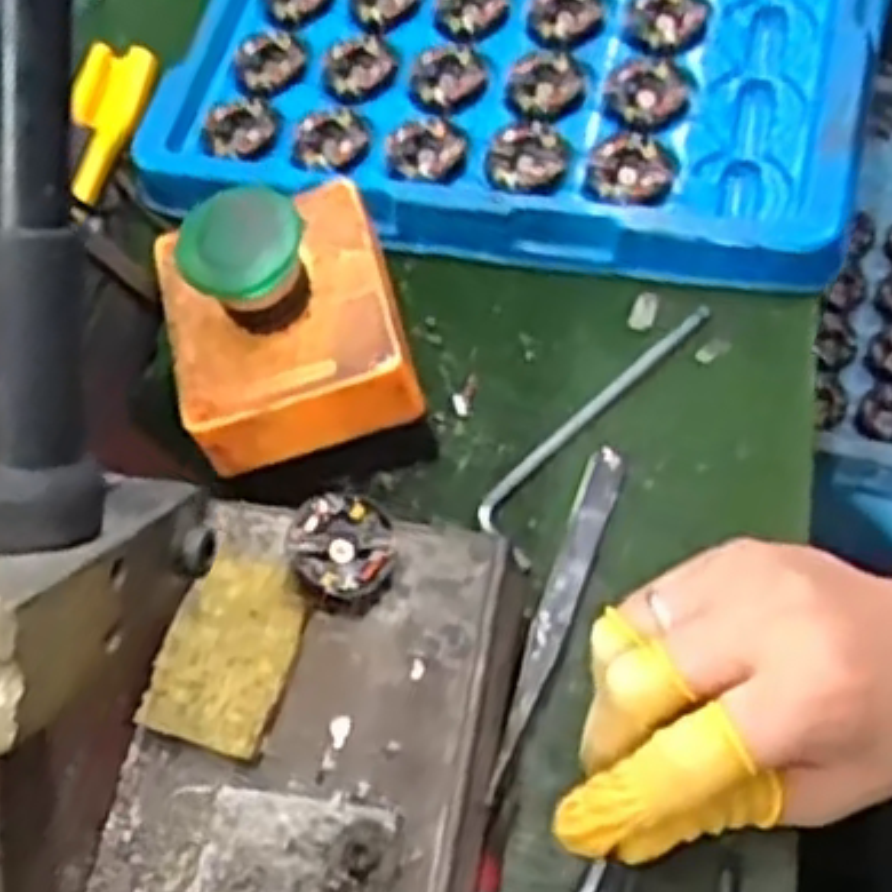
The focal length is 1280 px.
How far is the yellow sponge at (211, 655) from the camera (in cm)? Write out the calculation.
Edges: (264, 556), (192, 746)
Real size across the line of sight ≈ 5.8 cm
Size in pixels = √((264 - 192)² + (746 - 556)²) = 203 px
Distance = focal length × real size / size in pixels = 1280 × 5.8 / 203 = 36.6 cm
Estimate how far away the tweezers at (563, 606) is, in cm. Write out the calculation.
Edges: (612, 451), (488, 805)
Real size across the line of sight ≈ 11.7 cm
Size in pixels = √((612 - 488)² + (805 - 451)²) = 375 px
Distance = focal length × real size / size in pixels = 1280 × 11.7 / 375 = 39.9 cm
